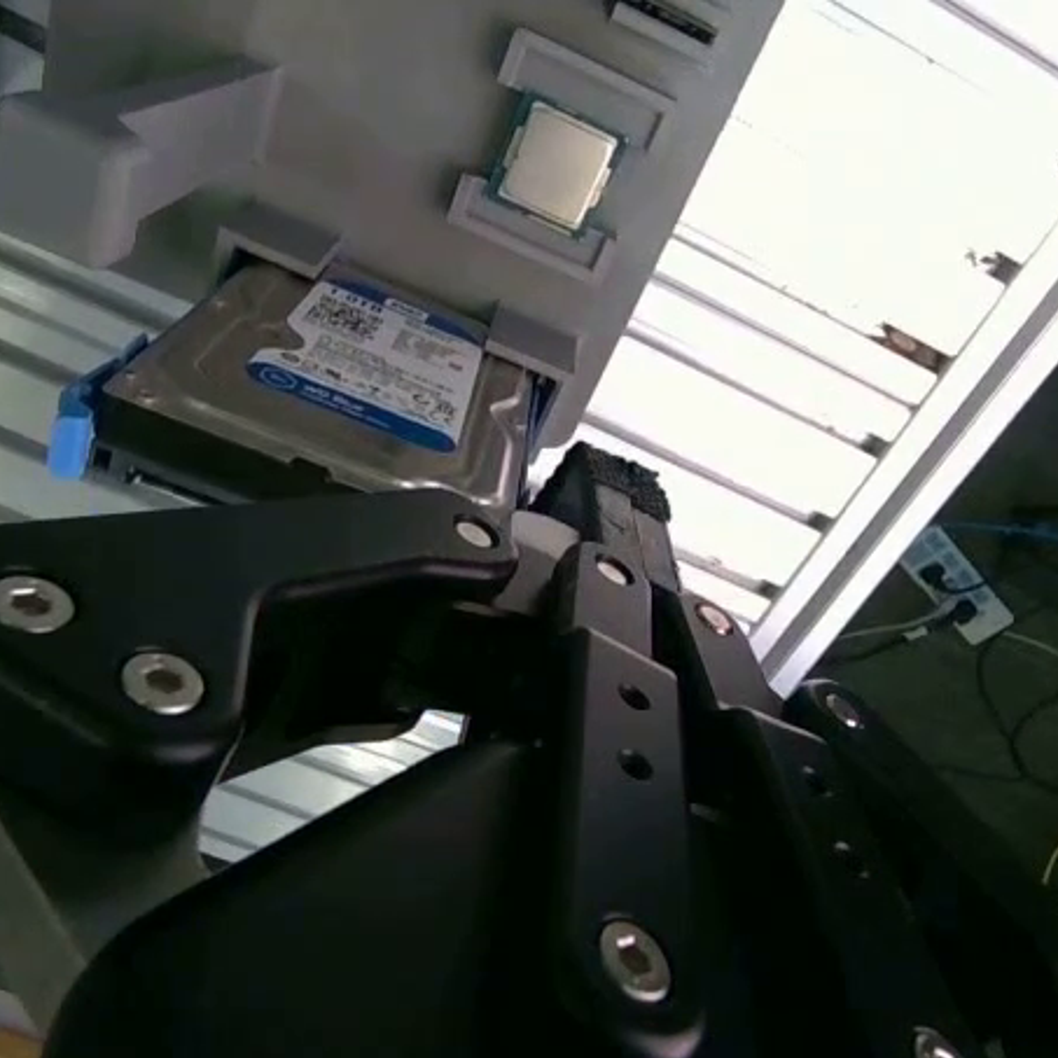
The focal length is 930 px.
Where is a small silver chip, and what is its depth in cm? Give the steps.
Position in the image: (559, 162)
Edges: (533, 213), (580, 119)
Size in the image = sqrt((580 - 533)^2 + (213 - 119)^2) = 105 px
True size: about 3.3 cm
Depth = focal length * true size / size in the image = 930 * 3.3 / 105 = 29.2 cm
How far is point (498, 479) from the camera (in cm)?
25.1
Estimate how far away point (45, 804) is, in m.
0.071
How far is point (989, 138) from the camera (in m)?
0.315
